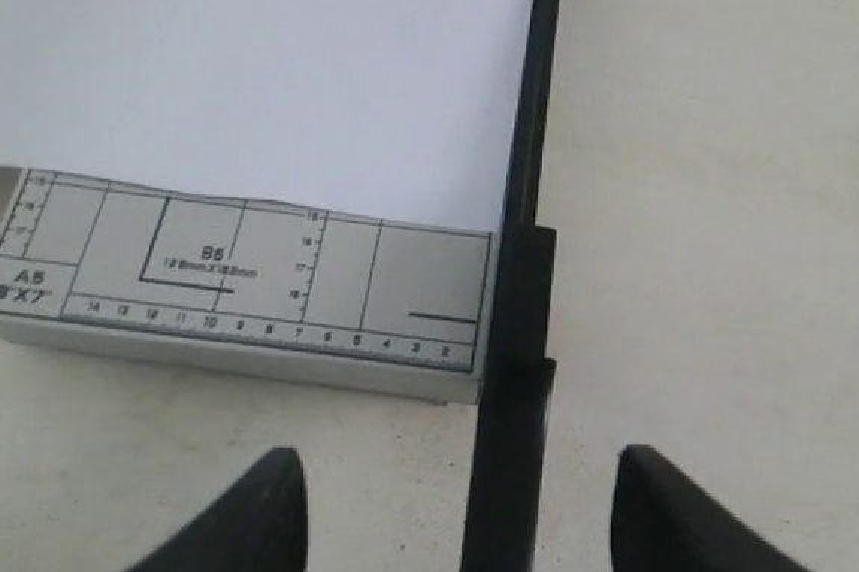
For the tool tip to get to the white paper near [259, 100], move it 0.076 m to the left, 0.045 m up and 0.192 m forward.
